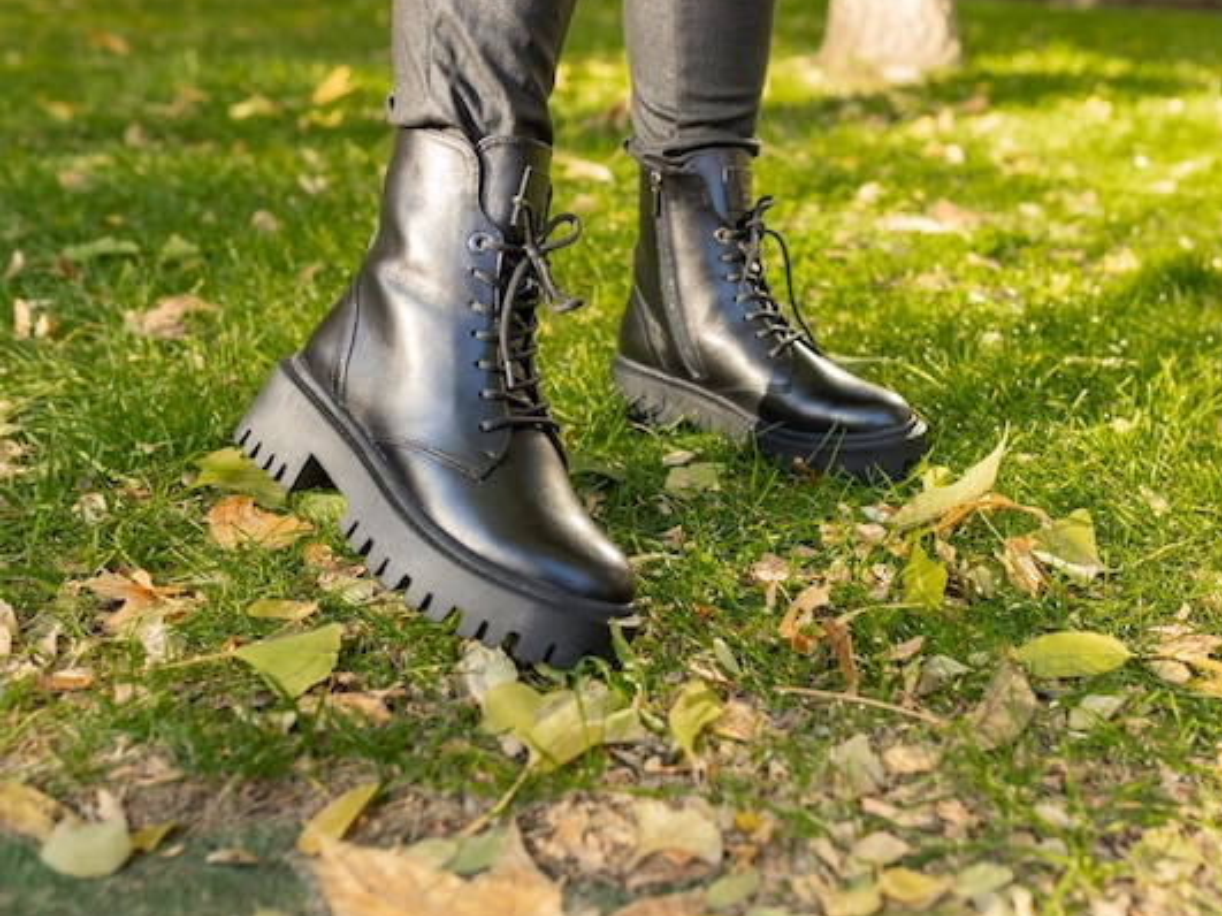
Query: Checking: how far is the boot heel @ x=284, y=433 from my camera right now? Report lengths in centimetres. Leave out the unit.
Result: 114.2
Query: Report the depth value at the black leather boot @ x=452, y=406. Report lengths in centimetres. Leave out the unit.
Result: 108.0
Query: Checking: how far is the chunky boot sole @ x=410, y=535 from my camera right now? Report lengths in centimetres. Leave out the unit.
Result: 105.9
Query: I want to know how far the fallen leaf @ x=560, y=719 is from the knotted shoelace @ x=523, y=311. Report lengths in centimetres. Leave out the unit.
Result: 24.7
Query: What's the distance to the fallen leaf @ x=560, y=719 from the camera position? Report lengths in centimetres. Leave out the unit.
Result: 97.4
Query: How far is the dry brown leaf @ x=136, y=597 away from the boot heel @ x=284, y=433? Report lengths in centimetres. Leave out the unit.
Result: 12.3
